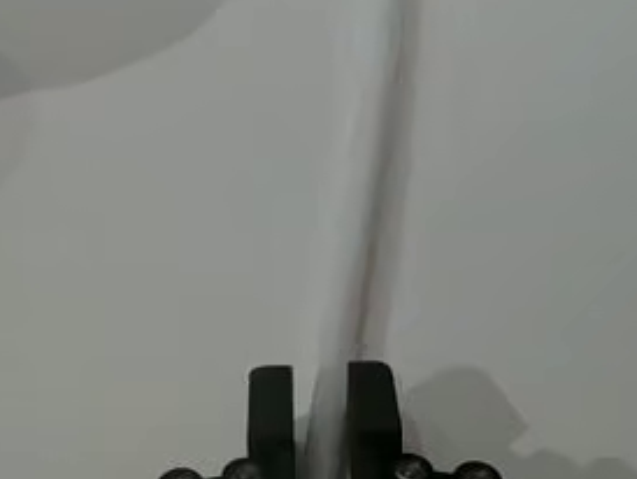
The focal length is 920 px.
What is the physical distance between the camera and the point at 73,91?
0.250 metres

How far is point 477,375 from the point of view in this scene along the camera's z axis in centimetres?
18.5

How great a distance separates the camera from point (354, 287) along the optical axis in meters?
0.200

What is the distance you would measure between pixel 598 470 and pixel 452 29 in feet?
0.441

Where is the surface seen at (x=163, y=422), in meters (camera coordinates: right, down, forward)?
(-0.031, 0.036, 0.181)

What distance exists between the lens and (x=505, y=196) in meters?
0.216

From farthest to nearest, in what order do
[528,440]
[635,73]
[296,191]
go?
[635,73] > [296,191] > [528,440]

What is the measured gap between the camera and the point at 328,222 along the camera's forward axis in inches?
8.41

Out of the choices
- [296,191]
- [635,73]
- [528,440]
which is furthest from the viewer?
[635,73]

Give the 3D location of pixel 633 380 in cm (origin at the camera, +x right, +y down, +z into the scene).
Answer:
(6.1, 2.7, 18.3)

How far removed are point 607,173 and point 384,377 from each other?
8.9 centimetres

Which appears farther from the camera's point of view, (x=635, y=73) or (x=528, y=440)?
(x=635, y=73)

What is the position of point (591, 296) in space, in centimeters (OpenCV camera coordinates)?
(5.7, 1.2, 19.7)

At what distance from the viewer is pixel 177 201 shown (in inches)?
8.65

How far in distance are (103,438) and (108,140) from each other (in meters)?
0.087

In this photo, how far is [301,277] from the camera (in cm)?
20.3

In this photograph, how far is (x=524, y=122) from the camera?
0.763 feet

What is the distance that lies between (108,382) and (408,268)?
69 millimetres

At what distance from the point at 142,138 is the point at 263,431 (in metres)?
0.107

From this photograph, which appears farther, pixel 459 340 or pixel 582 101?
pixel 582 101

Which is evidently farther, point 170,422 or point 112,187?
point 112,187

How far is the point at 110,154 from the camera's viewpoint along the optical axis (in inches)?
9.14

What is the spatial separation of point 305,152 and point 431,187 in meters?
0.033
